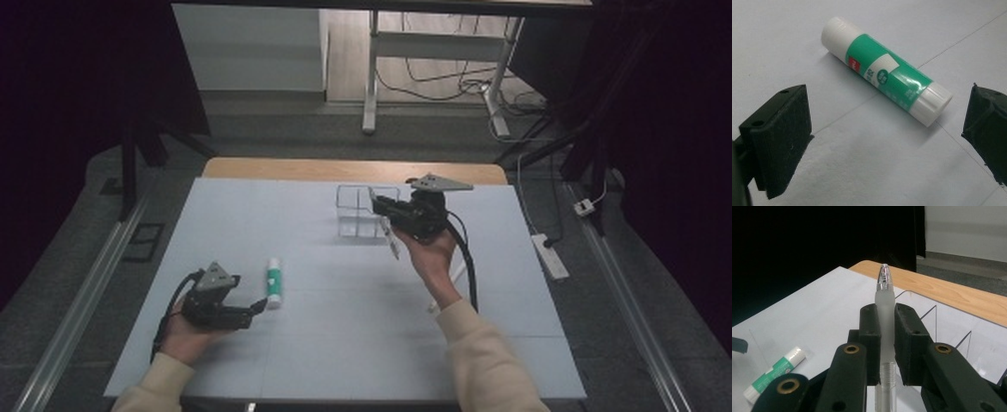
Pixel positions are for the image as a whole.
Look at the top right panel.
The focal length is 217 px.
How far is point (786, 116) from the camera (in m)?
0.081
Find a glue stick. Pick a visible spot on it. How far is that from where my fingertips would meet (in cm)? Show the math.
Where the fingertips would meet: pixel (883, 110), depth ≈ 10.8 cm
Glue stick: pixel (887, 71), depth ≈ 13.1 cm
Ahead = object depth - fingertip depth = 13.1 - 10.8 = 2.3 cm
Right of the fingertips ≈ 0.3 cm
Down from the fingertips ≈ -2.5 cm
Straight-line distance = sqrt(ahead^2 + right^2 + down^2) = sqrt(2.3^2 + 0.3^2 + (-2.5)^2) = 3.4 cm
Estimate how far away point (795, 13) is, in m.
0.185
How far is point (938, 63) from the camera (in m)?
0.165
